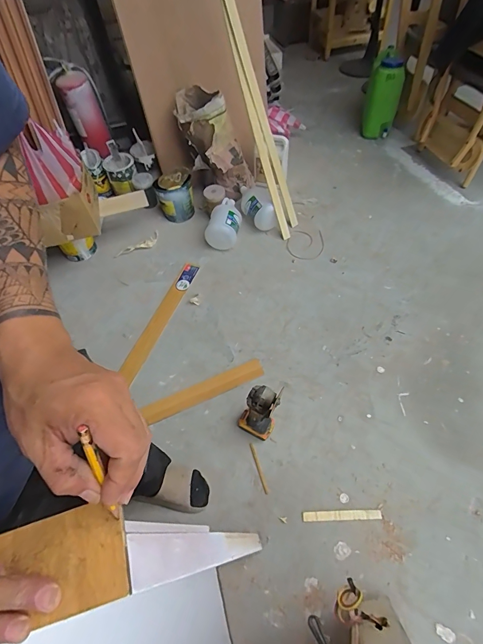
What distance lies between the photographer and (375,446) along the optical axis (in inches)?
45.90

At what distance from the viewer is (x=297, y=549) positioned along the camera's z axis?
1.012 m

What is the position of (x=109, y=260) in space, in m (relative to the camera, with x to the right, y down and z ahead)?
(-0.663, -0.311, 1.737)

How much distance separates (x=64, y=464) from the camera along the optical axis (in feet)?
0.809

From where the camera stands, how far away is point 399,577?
96.0cm

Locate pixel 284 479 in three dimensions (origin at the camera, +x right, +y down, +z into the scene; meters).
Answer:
(0.141, 0.514, 1.126)

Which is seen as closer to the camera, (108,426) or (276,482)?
(108,426)

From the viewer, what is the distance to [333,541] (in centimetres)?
101.5

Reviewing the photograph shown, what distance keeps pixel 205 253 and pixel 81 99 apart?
3.233 ft

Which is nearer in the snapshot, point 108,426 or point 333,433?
point 108,426

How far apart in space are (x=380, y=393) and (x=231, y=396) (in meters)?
0.548

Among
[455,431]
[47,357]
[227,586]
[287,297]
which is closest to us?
[47,357]

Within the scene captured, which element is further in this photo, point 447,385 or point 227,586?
point 447,385

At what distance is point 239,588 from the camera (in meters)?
0.985

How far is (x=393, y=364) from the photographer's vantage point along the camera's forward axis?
4.364 feet

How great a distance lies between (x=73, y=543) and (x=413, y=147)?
254.4cm

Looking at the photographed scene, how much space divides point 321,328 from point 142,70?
1426 millimetres

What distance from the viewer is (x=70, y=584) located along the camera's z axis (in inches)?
10.32

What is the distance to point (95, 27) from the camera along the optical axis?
5.498 feet

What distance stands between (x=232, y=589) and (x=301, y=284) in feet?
3.801

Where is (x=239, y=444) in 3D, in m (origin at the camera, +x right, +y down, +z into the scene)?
(-0.008, 0.427, 1.199)

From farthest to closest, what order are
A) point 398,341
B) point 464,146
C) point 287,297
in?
point 464,146, point 287,297, point 398,341

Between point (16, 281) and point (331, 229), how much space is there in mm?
1670
